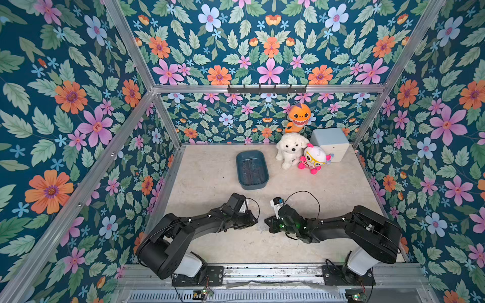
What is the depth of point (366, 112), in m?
1.080
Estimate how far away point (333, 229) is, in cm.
55.6
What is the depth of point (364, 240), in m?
0.455
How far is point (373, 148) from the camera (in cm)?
108.0
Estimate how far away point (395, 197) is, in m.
0.917
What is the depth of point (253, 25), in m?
0.754
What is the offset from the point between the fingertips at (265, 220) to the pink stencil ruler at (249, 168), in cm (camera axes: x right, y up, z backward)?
-8.5, 24.2, -20.6
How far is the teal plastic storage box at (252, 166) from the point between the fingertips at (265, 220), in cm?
34.9
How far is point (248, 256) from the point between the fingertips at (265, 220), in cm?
17.2
